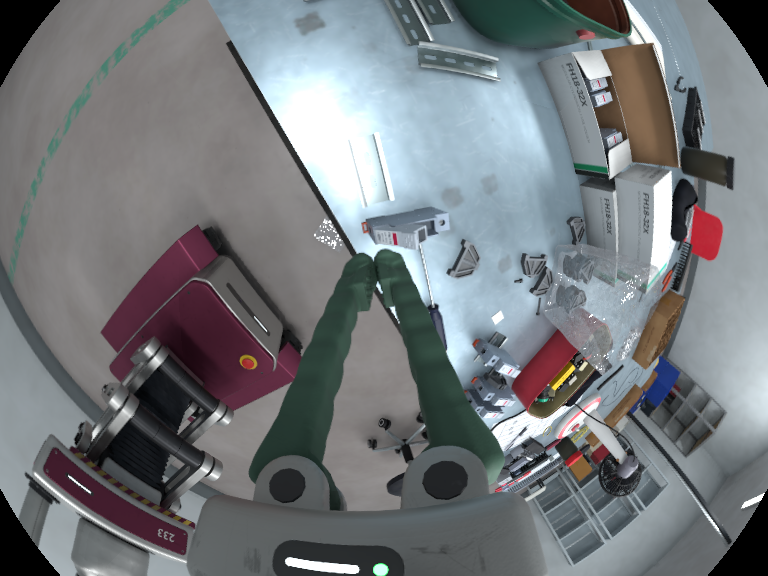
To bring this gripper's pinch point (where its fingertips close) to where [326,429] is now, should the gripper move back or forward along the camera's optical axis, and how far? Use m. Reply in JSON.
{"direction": "back", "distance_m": 0.100}

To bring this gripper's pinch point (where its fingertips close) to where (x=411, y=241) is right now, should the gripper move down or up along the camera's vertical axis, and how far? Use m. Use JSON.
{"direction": "up", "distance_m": 0.026}

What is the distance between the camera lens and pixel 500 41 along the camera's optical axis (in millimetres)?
196

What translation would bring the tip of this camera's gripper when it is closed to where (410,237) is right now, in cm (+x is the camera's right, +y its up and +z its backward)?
(2.7, 2.9, -3.6)

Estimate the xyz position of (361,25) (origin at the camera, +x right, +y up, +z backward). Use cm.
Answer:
(-2.4, 28.5, -18.0)

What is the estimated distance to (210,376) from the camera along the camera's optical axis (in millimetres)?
586

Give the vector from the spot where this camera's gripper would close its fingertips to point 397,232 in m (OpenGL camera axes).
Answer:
(0.017, 0.035, -0.046)

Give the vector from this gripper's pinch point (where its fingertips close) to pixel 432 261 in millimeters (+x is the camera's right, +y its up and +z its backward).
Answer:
(66, 21, -146)

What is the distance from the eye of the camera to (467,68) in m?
0.220

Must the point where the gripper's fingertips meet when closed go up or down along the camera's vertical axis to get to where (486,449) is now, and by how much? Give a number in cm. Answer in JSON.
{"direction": "down", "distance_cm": 4.9}

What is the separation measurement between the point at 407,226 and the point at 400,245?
0.020 m

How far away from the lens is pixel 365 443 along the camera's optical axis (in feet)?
4.151

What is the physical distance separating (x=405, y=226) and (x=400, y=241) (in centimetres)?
1.8

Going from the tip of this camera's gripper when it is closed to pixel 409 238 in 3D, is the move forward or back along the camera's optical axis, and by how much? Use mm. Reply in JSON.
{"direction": "forward", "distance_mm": 37}

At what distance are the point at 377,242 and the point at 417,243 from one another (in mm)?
47

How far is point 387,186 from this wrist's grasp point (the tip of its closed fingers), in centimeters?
13.1

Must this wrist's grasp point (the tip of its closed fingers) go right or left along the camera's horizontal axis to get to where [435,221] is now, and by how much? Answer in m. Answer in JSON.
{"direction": "right", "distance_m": 0.056}

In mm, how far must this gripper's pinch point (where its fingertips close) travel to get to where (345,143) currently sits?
157

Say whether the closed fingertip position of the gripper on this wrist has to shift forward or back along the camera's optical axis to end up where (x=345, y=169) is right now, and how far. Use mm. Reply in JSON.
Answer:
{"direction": "forward", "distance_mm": 79}

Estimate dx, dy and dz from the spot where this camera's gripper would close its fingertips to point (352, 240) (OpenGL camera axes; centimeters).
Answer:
(-3.0, 4.1, -11.4)
